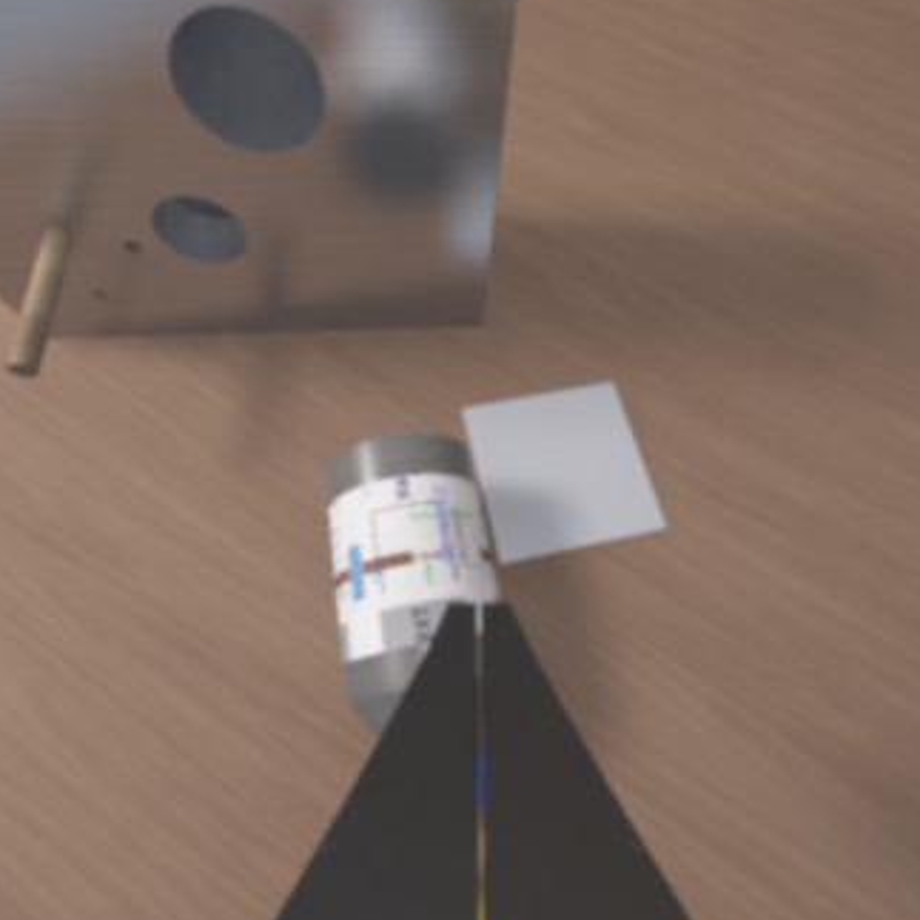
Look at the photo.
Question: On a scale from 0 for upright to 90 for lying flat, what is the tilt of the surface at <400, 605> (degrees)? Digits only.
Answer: 78

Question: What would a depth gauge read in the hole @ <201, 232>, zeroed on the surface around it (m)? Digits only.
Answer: 0.023

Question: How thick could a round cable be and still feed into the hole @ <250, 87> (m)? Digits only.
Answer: 0.042

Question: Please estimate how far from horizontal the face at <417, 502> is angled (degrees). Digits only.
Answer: 9

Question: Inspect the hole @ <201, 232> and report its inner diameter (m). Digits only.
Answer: 0.032

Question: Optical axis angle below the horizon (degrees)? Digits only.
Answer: 67

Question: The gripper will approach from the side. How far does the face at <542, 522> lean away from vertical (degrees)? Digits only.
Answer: 90

